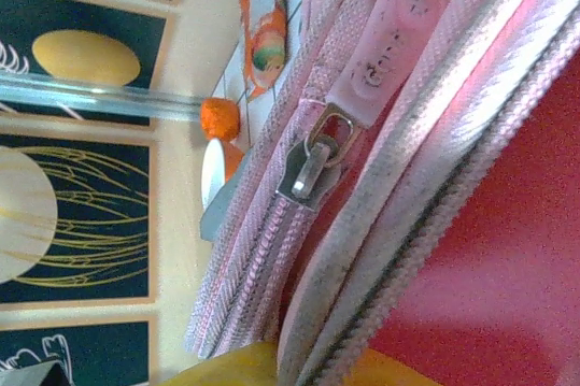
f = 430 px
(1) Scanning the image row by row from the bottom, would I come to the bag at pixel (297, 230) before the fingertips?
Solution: No.
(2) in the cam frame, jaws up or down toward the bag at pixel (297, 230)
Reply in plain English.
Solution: Shift up.
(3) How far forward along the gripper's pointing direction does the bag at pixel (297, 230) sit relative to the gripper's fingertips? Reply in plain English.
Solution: 0.3 inches more.
